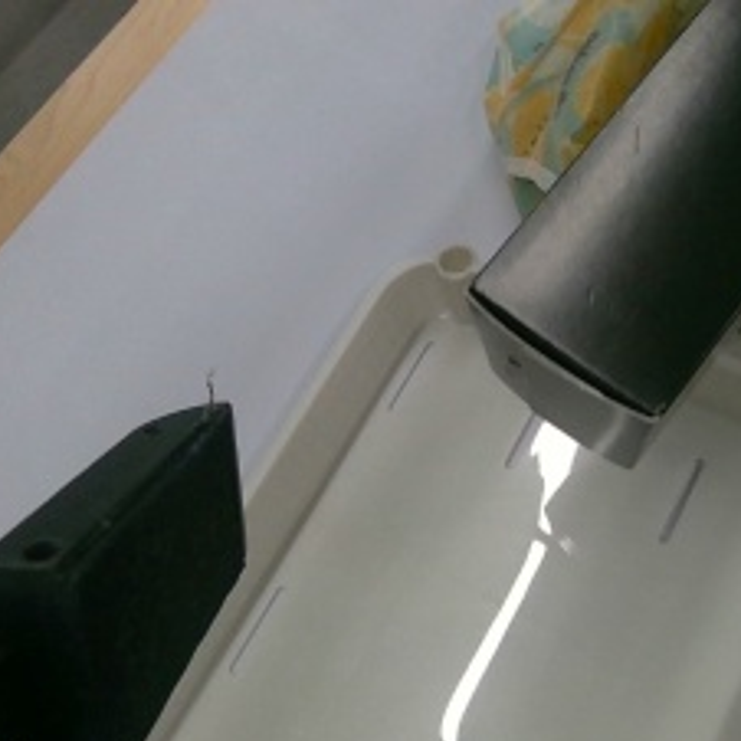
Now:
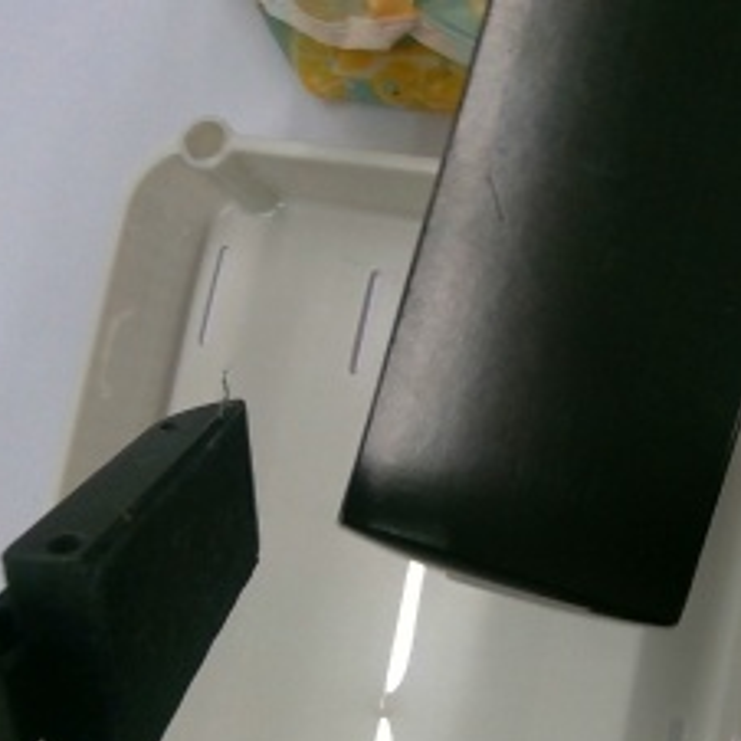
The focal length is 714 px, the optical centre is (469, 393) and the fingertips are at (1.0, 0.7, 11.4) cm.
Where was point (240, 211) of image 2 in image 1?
[452, 319]
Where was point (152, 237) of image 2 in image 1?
[387, 318]
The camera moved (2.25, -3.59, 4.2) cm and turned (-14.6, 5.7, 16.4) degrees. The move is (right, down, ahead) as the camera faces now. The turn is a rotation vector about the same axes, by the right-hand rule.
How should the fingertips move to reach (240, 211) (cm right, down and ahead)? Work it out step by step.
In image 1: (452, 319)
Lens distortion: small
With the camera's turn undone = (452, 319) rotated by (14.6, -5.7, -16.4) degrees = (329, 146)
Shift in x = 329 − 240 = 89 px
Pixels from centre = 329 − 469 = -140 px
Depth = (focal length × move right − pixels from centre × move ahead) ÷ shift = (714 × 2.25 − (-140) × 4.2) ÷ 89 = (1606.5 − (-588)) ÷ 89 = 2194.5 ÷ 89 = 24.7 cm
Right of the camera = (x − centre x) × depth ÷ focal length = (240 − 469) × 24.7 ÷ 714 = -7.9 cm
Down from the camera = (y − centre y) × depth ÷ focal length = (211 − 393) × 24.7 ÷ 714 = -6.3 cm
From the fingertips = (right, down, depth) − fingertips = (-7.9, -6.3, 24.7) − (1.0, 0.7, 11.4) = (-8.9, -7.0, 13.3) cm
Is that point where the fingertips would close? no
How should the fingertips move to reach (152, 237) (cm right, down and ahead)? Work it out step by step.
In image 1: (387, 318)
Lens distortion: small
With the camera's turn undone = (387, 318) rotated by (14.6, -5.7, -16.4) degrees = (261, 164)
Shift in x = 261 − 152 = 109 px
Pixels from centre = 261 − 469 = -208 px
Depth = (focal length × move right − pixels from centre × move ahead) ÷ shift = (714 × 2.25 − (-208) × 4.2) ÷ 109 = (1606.5 − (-873.6)) ÷ 109 = 2480.1 ÷ 109 = 22.8 cm
Right of the camera = (x − centre x) × depth ÷ focal length = (152 − 469) × 22.8 ÷ 714 = -10.1 cm
Down from the camera = (y − centre y) × depth ÷ focal length = (237 − 393) × 22.8 ÷ 714 = -5.0 cm
From the fingertips = (right, down, depth) − fingertips = (-10.1, -5.0, 22.8) − (1.0, 0.7, 11.4) = (-11.1, -5.7, 11.4) cm
Is that point where the fingertips would close? no
